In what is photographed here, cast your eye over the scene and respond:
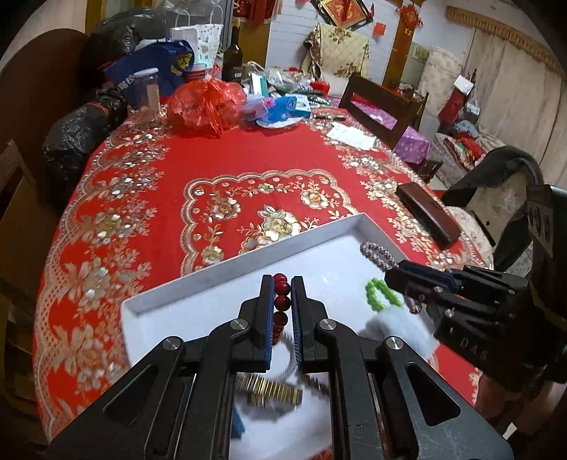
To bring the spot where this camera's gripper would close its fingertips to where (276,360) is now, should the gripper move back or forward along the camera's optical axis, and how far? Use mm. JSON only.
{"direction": "forward", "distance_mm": 61}

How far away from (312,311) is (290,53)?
9.368 feet

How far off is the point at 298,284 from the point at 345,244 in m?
0.206

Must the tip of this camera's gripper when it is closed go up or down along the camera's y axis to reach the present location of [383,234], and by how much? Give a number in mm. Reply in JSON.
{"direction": "up", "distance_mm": 31}

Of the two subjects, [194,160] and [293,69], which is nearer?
[194,160]

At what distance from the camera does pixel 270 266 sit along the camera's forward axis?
0.265m

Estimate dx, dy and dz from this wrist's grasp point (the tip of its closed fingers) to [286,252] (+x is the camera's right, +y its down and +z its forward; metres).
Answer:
(0.007, -0.009, 0.138)

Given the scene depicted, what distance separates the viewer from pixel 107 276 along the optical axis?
0.218m

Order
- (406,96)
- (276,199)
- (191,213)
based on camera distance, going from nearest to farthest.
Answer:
(191,213), (276,199), (406,96)

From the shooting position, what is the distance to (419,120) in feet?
8.265

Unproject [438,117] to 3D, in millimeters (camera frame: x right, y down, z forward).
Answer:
(2389, -1728, 2330)

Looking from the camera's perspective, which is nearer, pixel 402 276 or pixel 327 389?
pixel 402 276

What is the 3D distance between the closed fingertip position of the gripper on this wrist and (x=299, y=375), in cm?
12.3

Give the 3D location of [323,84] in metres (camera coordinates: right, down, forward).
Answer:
(0.290, -0.999, 1.220)

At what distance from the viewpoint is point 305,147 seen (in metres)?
0.481

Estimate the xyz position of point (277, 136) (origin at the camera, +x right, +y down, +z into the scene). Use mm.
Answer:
(-7, -232, 500)

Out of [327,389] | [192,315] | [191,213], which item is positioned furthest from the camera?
[191,213]

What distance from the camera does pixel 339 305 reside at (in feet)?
0.789

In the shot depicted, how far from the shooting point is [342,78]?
2.241 metres

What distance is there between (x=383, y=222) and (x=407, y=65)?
11.724 feet

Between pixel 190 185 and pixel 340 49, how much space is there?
278.4 centimetres

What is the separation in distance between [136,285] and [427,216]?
0.491 metres

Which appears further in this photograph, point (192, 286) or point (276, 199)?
point (276, 199)

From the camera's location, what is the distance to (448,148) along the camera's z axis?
1.875 m

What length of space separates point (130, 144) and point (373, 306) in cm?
62.2

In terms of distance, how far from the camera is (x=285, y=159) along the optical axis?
43.3 centimetres

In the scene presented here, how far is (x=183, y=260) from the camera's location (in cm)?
25.6
